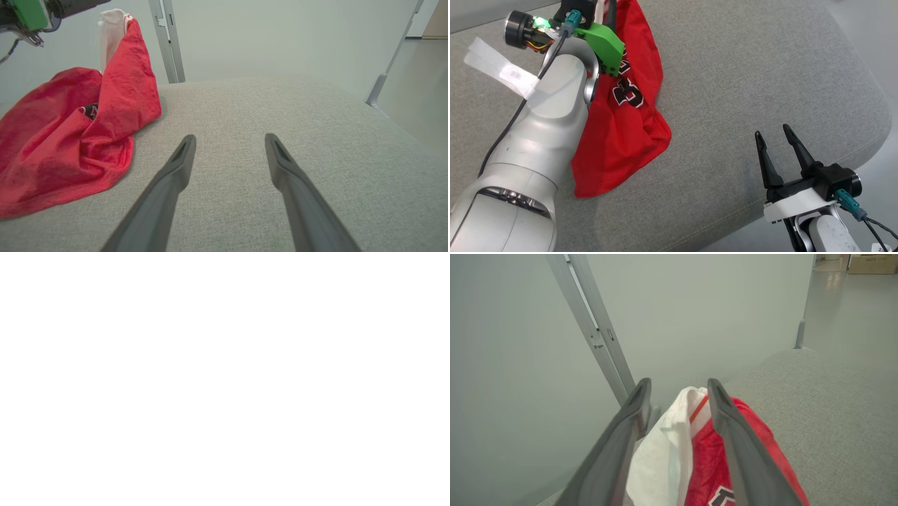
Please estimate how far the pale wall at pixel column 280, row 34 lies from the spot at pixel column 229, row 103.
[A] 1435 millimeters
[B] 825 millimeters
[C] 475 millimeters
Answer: C
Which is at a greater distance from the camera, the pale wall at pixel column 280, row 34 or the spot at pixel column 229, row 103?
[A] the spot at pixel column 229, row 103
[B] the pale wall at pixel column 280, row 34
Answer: B
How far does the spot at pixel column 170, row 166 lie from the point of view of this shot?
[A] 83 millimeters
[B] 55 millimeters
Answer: A
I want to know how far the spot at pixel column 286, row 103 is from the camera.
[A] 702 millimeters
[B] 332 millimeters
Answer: B
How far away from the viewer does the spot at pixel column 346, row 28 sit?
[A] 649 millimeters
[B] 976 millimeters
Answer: A
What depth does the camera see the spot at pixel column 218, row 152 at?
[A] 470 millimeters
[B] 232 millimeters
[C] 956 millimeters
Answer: B
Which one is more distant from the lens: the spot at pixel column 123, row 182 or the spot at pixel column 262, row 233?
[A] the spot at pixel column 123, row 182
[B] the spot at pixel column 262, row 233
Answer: A
